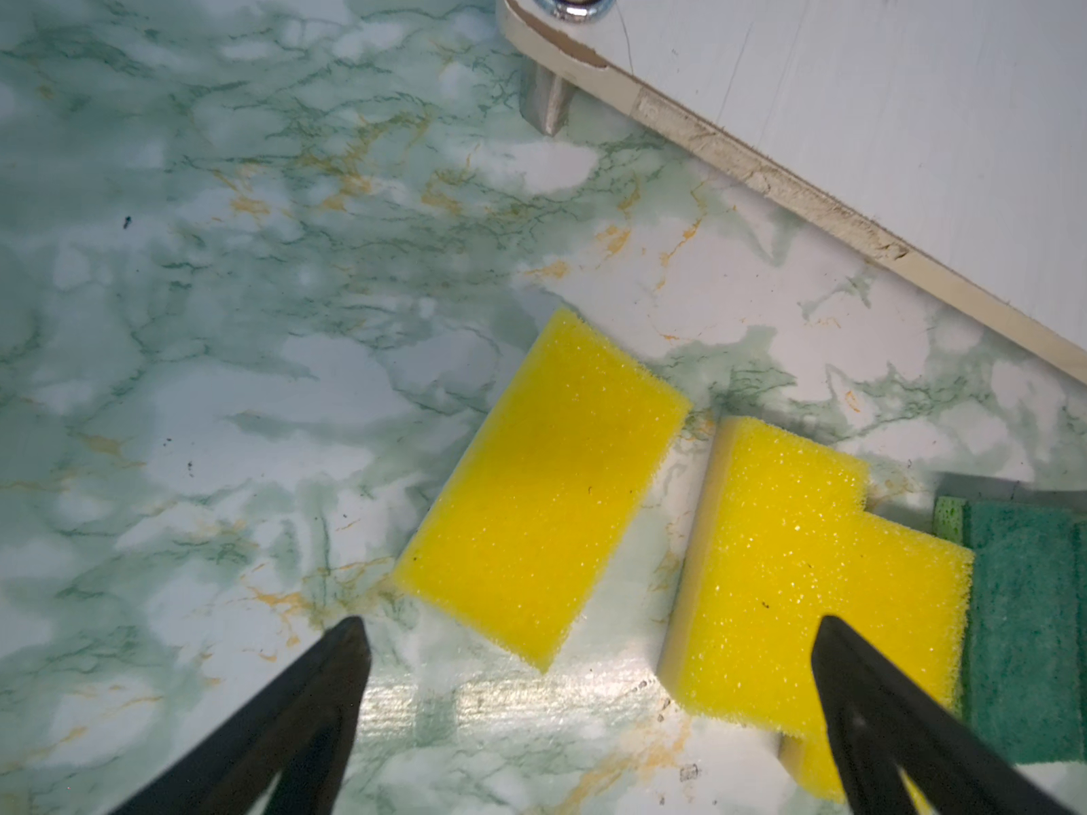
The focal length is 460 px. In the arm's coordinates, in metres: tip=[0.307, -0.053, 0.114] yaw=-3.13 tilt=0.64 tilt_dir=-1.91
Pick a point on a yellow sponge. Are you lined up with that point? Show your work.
Yellow sponge: pixel (535, 507)
Where the gripper would land, going straight down: (527, 551)
Error right in the image ≈ 0.003 m
Error up in the image ≈ 0.015 m
Image right, in the arm's axes = (cos(yaw), sin(yaw)) = (cos(-3.13), sin(-3.13)) = (-1.000, -0.012)
Image up, in the arm's axes = (-sin(yaw), cos(yaw)) = (0.012, -1.000)
Move = error right × image right + error up × image up = 0.003 × (-1.000, -0.012) + 0.015 × (0.012, -1.000) = (-0.003, -0.015) m
Target = tip + move = (0.307, -0.053) + (-0.003, -0.015) = (0.304, -0.068) m
Length of the move = √((-0.003)² + (-0.015)²) = 0.015 m
Lined up (within 0.02 m)? 0.015 < 0.02, so yes
